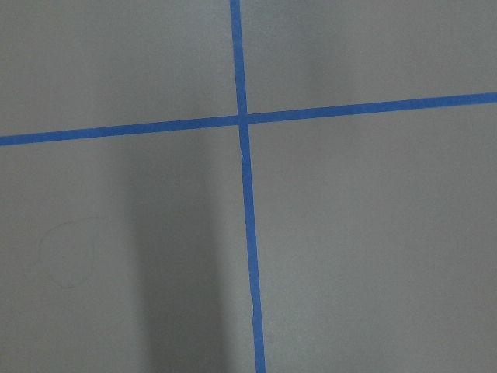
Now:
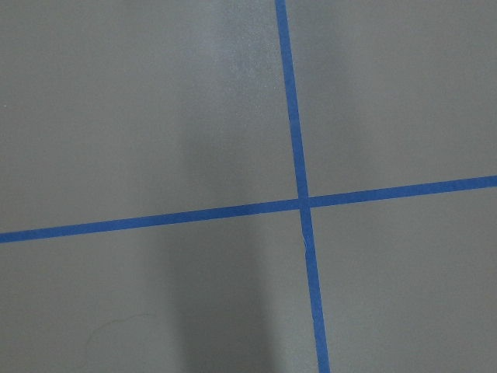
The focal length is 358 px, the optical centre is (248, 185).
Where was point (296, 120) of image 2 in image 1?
[239, 41]
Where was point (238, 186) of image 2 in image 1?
[183, 101]
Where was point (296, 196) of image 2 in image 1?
[235, 113]
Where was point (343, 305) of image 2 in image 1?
[273, 211]
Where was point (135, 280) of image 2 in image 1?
[86, 185]
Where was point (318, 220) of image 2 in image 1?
[255, 135]
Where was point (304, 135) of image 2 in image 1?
[245, 56]
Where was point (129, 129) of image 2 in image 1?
[82, 44]
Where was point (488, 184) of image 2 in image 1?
[408, 107]
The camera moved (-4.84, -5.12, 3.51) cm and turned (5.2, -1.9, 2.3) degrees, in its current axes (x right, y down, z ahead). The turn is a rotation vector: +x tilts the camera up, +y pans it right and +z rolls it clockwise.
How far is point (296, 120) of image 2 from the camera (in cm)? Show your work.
In image 1: (239, 41)
Lens distortion: small
Corrected for the turn = (239, 41) rotated by (-5.2, 1.9, -2.3) degrees = (246, 78)
Disparity in x = 246 - 296 = -50 px
Pixels from centre = 246 - 248 = -2 px
Depth = (focal length * move right - pixels from centre * move ahead) / disparity = (358 * (-4.84) - (-2) * 3.51) / (-50) = (-1732.72 - (-7.02)) / (-50) = -1725.7 / (-50) = 34.5 cm
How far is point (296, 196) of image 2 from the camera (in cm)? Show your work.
In image 1: (235, 113)
Lens distortion: small
Corrected for the turn = (235, 113) rotated by (-5.2, 1.9, -2.3) degrees = (245, 147)
Disparity in x = 245 - 296 = -51 px
Pixels from centre = 245 - 248 = -3 px
Depth = (focal length * move right - pixels from centre * move ahead) / disparity = (358 * (-4.84) - (-3) * 3.51) / (-51) = (-1732.72 - (-10.53)) / (-51) = -1722.19 / (-51) = 33.8 cm
